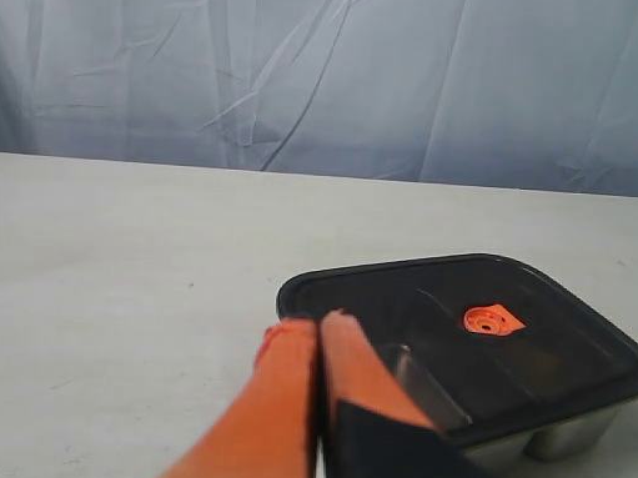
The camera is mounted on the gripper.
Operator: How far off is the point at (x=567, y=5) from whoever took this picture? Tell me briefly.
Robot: I'd say 77.2 cm.
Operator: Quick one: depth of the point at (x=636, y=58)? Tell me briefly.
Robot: It's about 83.0 cm away.
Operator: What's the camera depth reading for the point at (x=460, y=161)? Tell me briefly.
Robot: Around 86.9 cm.
